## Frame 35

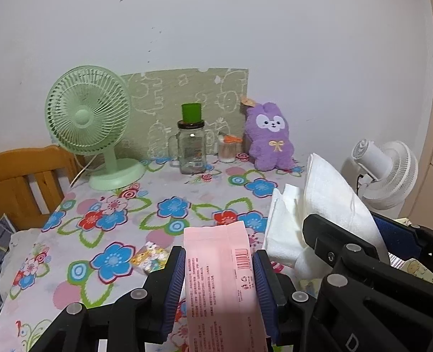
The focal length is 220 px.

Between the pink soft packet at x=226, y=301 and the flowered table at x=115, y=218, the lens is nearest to the pink soft packet.
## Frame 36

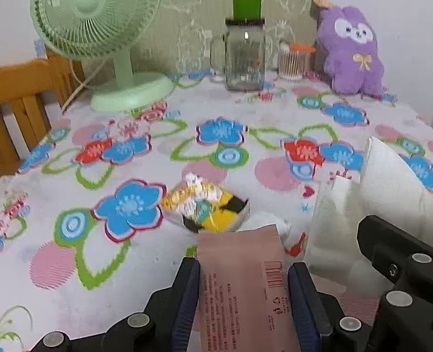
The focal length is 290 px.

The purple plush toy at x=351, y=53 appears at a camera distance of 49.5 cm.
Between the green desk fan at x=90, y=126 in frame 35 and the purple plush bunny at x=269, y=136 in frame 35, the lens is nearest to the green desk fan.
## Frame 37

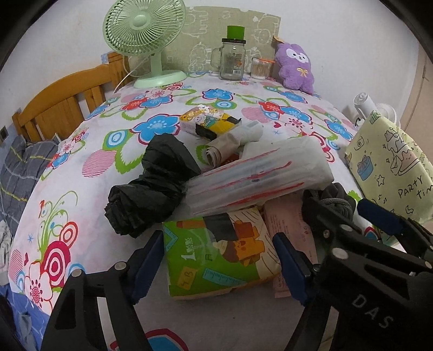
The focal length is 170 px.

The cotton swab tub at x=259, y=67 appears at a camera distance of 44.6 cm.
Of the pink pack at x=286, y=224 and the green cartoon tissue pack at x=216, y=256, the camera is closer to the green cartoon tissue pack.
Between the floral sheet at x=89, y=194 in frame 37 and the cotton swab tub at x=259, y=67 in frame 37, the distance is 59.1 cm.
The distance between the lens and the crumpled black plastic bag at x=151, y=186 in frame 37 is 12.7 cm.
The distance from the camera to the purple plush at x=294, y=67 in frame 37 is 39.9 cm.
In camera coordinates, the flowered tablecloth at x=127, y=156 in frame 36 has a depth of 38.4 cm.
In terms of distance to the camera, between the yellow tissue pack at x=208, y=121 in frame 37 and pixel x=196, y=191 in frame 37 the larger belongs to the yellow tissue pack at x=208, y=121 in frame 37.
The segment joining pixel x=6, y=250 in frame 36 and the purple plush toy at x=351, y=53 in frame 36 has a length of 64.9 cm.
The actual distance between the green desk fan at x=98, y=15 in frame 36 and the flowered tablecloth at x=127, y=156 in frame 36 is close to 22.1 cm.
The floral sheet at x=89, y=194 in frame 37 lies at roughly 14.9 cm from the camera.
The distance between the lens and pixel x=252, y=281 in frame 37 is 9.0 cm.
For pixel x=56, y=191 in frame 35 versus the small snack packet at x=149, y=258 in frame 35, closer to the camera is the small snack packet at x=149, y=258 in frame 35.
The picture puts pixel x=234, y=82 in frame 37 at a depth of 41.8 cm.
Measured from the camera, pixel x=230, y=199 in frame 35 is 49.3 cm away.
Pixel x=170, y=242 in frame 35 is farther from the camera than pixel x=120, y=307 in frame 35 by 30.7 cm.
